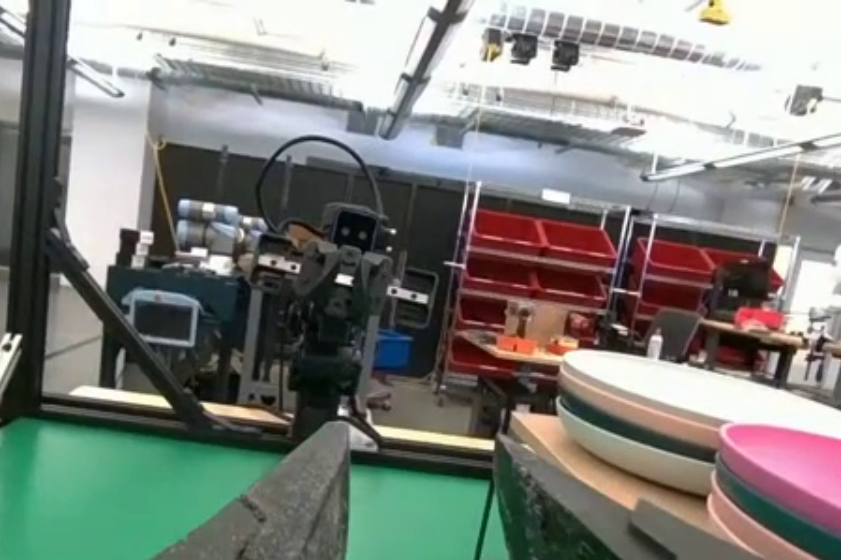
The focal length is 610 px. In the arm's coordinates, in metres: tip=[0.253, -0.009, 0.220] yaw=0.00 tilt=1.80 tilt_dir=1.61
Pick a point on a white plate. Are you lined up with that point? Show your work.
White plate: pixel (675, 471)
Going straight down, the gripper lands: below the image
Gap right in the image ≈ 0.181 m
Gap up in the image ≈ 0.226 m
Image right, in the arm's axes = (cos(yaw), sin(yaw)) = (cos(0.00), sin(0.00)) = (1.000, 0.000)
Image up, in the arm's axes = (-sin(yaw), cos(yaw)) = (0.000, 1.000)
Move = gap right × image right + gap up × image up = 0.181 × (1.000, 0.000) + 0.226 × (0.000, 1.000) = (0.181, 0.226) m
Target = tip + move = (0.253, -0.009) + (0.181, 0.226) = (0.434, 0.217) m
Length of the move = √(0.181² + 0.226²) = 0.290 m
Lined up (within 0.02 m)? 0.290 ≥ 0.02, so no
